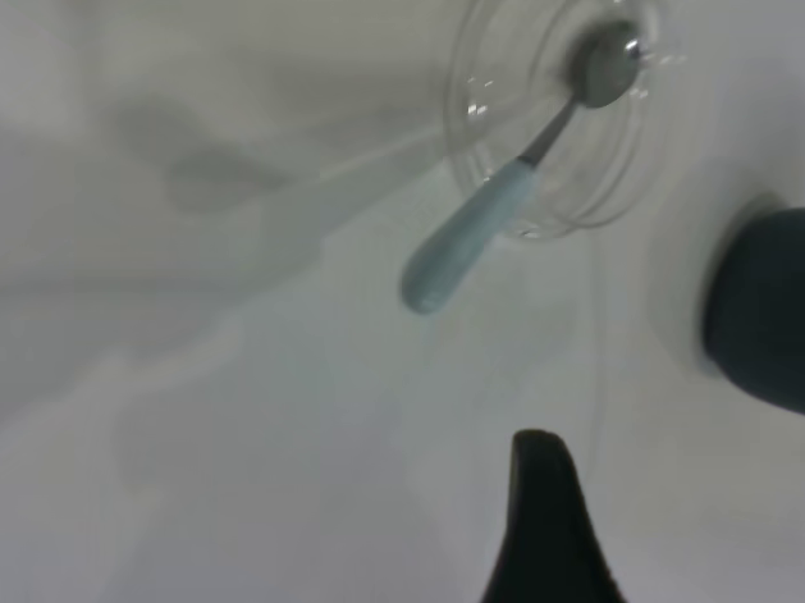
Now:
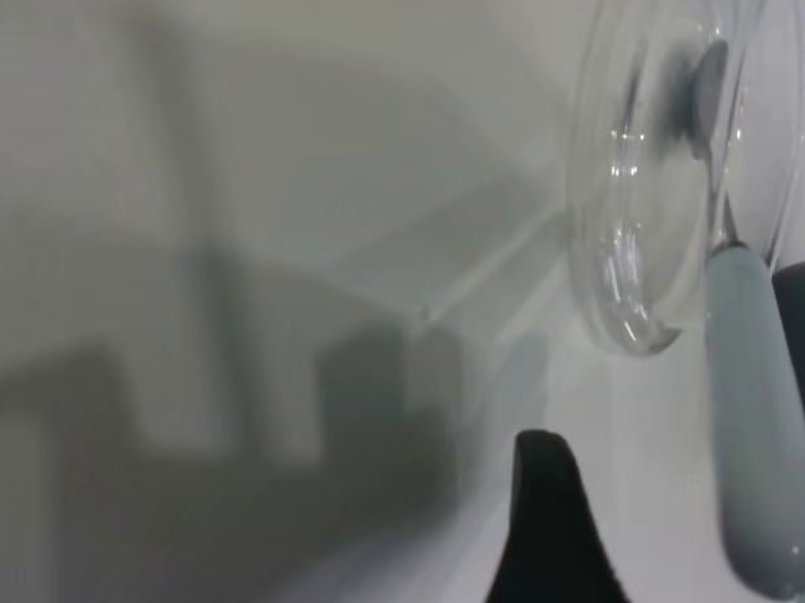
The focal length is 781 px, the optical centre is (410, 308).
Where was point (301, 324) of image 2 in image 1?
[235, 192]
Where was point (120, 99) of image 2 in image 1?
[133, 77]
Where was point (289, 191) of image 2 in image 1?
[227, 123]
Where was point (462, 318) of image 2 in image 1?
[363, 208]
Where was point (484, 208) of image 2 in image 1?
[379, 142]
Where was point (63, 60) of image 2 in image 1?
[107, 61]
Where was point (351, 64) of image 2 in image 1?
[268, 59]
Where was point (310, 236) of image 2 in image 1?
[241, 147]
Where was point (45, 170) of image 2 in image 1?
[98, 106]
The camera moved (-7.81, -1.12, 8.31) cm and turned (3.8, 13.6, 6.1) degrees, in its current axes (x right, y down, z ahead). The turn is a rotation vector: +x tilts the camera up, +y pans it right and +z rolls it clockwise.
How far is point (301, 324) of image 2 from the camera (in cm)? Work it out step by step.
Same point in image 1: (235, 192)
Lens distortion: small
Corrected for the turn = (235, 192) rotated by (-3.8, -13.6, -6.1) degrees = (18, 268)
Disparity in x = 18 - 301 = -283 px
Pixels from centre = 18 - 410 = -392 px
Depth = (focal length * move right - pixels from centre * move ahead) / disparity = (781 * (-7.81) - (-392) * 8.31) / (-283) = (-6099.61 - (-3257.52)) / (-283) = -2842.09 / (-283) = 10.0 cm
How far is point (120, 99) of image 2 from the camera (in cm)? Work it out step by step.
Same point in image 1: (133, 77)
Lens distortion: small
Corrected for the turn = (133, 77) rotated by (-3.8, -13.6, -6.1) degrees = (-116, 151)
Disparity in x = -116 - 120 = -236 px
Pixels from centre = -116 - 410 = -526 px
Depth = (focal length * move right - pixels from centre * move ahead) / disparity = (781 * (-7.81) - (-526) * 8.31) / (-236) = (-6099.61 - (-4371.06)) / (-236) = -1728.55 / (-236) = 7.3 cm
